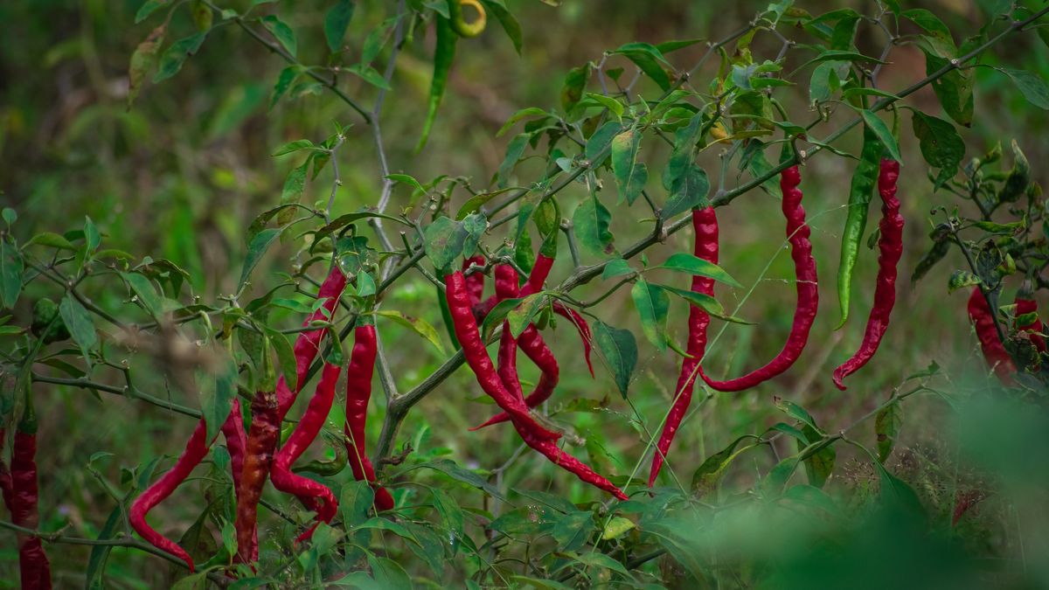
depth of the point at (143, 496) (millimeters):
764
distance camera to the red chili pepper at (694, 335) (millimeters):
798
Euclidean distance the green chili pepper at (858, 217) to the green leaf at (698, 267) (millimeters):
122
